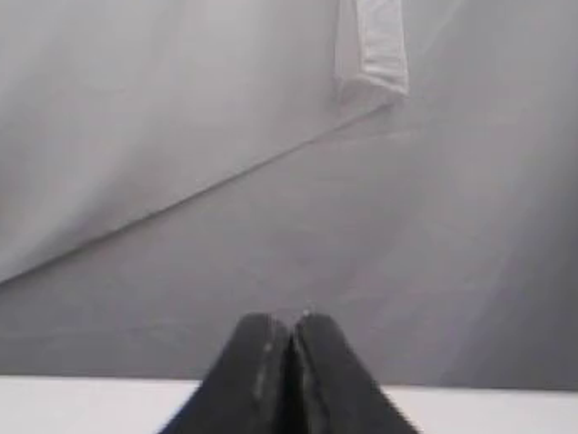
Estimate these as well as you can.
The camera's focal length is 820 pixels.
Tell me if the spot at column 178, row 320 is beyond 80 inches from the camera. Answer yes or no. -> no
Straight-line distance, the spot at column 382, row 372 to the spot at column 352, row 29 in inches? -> about 19.5 inches
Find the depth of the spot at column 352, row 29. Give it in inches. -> about 42.4 inches
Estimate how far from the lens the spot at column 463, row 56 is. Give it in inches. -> about 42.8 inches
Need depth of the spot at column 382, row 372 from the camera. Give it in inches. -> about 47.8 inches
